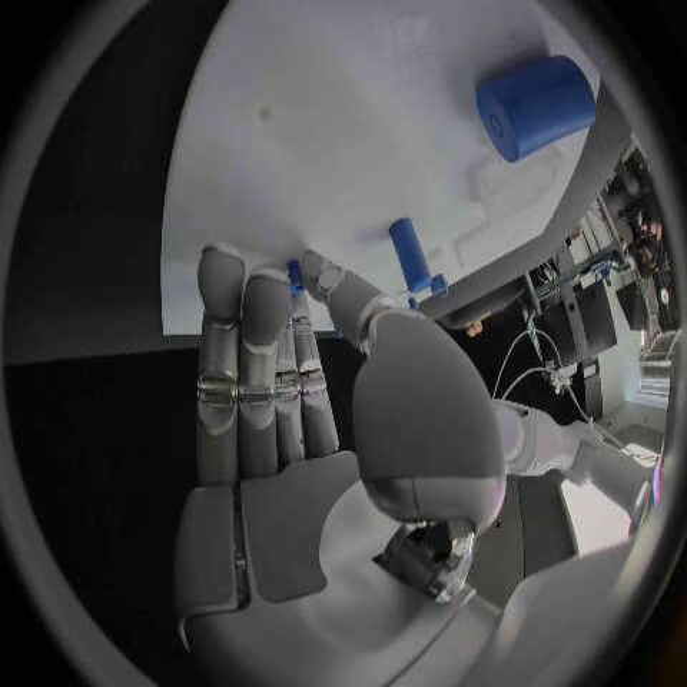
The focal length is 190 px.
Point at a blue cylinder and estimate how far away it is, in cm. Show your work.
Location: (404, 236)
Endpoints: (399, 221), (422, 289)
Apparent size = √((422 - 399)² + (289 - 221)²) = 72 px
Real size ≈ 4.3 cm
Depth = focal length · real size / apparent size = 190 · 4.3 / 72 = 11.3 cm
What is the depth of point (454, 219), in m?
0.142
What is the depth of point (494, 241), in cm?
18.7
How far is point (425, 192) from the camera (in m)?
0.110
